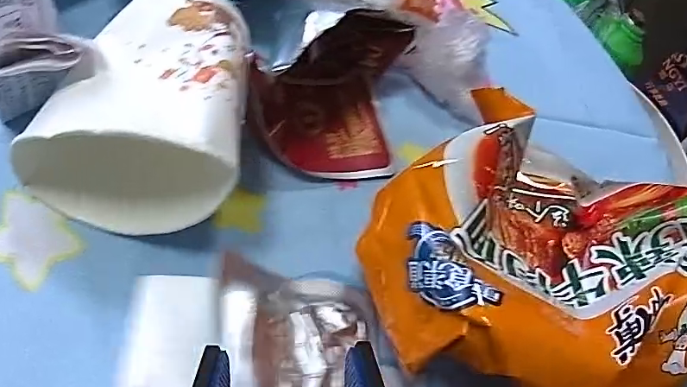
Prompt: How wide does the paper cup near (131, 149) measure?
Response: 9.2 centimetres

